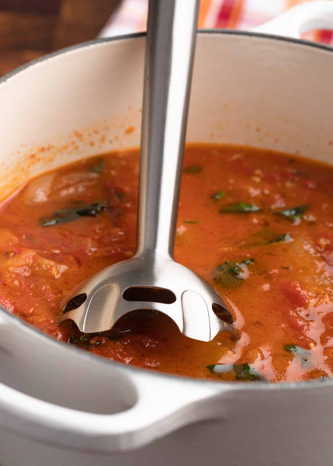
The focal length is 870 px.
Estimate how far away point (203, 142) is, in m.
0.43
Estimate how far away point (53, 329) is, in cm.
32.0
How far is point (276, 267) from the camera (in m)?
0.35
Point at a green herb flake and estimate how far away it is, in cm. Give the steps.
Position in the image: (74, 213)
Opposite edges: (40, 222), (107, 205)
Apparent span = sqrt((107 - 40)^2 + (222 - 205)^2) = 69 px
Real span: about 3.0 cm
Depth = focal length * real span / apparent span = 870 * 3.0 / 69 = 37.8 cm
